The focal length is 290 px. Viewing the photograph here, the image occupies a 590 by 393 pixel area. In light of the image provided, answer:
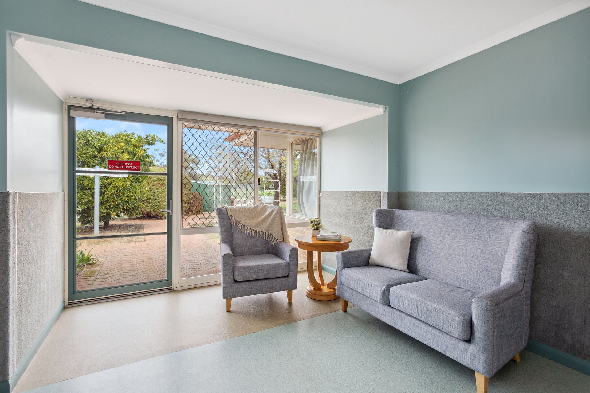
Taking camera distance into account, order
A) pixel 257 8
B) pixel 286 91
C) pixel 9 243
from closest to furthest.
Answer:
pixel 9 243, pixel 257 8, pixel 286 91

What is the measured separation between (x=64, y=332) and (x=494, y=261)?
12.0ft

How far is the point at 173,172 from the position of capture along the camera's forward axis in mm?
3713

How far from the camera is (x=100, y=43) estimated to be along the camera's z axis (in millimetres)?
2066

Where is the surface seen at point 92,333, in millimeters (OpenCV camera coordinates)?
(-1793, 1211, 2564)

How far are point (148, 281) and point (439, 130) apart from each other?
3.84 meters

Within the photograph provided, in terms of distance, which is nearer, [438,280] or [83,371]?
[83,371]

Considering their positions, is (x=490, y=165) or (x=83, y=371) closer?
(x=83, y=371)

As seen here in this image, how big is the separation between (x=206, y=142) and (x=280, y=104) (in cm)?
121

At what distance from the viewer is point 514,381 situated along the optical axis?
1.94m

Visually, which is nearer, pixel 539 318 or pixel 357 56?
pixel 539 318

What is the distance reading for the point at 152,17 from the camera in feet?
7.23

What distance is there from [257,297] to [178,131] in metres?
2.31

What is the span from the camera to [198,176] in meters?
3.94

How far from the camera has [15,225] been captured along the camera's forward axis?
74.5 inches

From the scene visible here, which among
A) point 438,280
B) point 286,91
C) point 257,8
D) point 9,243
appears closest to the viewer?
point 9,243

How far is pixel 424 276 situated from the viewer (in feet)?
8.77

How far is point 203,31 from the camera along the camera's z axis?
2.41 m

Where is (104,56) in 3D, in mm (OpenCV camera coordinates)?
(-1482, -1091, 2260)

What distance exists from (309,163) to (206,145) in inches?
68.7

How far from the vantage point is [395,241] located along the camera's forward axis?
2.84 meters

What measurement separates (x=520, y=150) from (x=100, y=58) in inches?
138

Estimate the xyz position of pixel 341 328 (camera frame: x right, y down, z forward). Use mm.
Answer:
(425, 1210, 2645)
